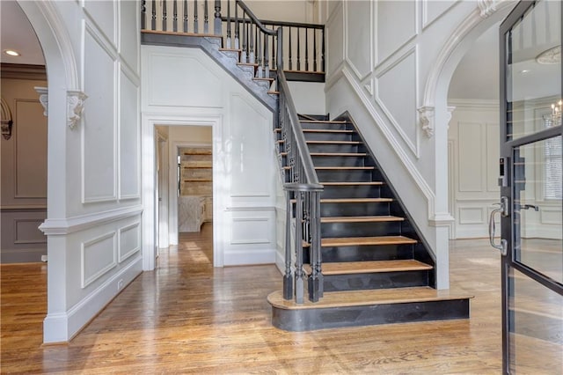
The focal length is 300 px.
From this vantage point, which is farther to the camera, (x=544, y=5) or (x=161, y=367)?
(x=161, y=367)

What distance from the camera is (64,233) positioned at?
2.13 m

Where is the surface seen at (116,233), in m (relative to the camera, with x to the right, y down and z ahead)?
(-1.72, 0.48, 3.14)

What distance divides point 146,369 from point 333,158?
2.99 m

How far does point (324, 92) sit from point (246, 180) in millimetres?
2344

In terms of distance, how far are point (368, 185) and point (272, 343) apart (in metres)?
2.13

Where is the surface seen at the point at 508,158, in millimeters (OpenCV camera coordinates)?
(1214, -153, 1613)

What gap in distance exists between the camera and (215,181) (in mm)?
4262

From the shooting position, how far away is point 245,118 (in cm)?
435

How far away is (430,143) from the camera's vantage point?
2750 millimetres

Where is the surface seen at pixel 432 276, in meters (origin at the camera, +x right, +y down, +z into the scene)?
(1.37, 0.81, 2.74)

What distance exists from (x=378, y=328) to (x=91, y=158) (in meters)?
2.76

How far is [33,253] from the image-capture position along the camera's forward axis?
437cm

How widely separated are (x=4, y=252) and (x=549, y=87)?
20.1 ft

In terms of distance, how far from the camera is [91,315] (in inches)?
99.3

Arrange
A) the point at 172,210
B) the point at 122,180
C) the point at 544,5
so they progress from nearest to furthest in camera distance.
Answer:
the point at 544,5 → the point at 122,180 → the point at 172,210

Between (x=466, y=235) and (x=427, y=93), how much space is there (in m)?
4.71

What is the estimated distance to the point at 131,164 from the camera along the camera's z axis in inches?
145

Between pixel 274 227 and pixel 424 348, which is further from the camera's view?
pixel 274 227

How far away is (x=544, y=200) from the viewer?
1.48m

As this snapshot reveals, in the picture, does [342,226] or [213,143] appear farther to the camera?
[213,143]

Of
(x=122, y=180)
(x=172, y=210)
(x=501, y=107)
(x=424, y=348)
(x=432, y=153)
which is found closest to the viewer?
(x=501, y=107)

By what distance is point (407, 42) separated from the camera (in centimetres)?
308
